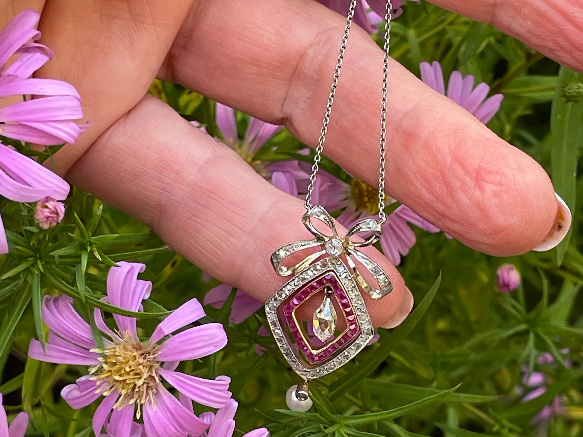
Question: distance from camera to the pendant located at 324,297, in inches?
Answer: The depth is 7.6 inches.

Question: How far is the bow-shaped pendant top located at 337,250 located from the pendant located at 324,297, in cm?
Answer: The distance is about 0.9 centimetres.

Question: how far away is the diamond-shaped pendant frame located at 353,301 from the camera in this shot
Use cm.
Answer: Approximately 18.9 centimetres.

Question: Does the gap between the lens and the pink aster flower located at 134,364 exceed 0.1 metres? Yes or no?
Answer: Yes

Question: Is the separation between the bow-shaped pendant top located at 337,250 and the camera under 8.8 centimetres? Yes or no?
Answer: No

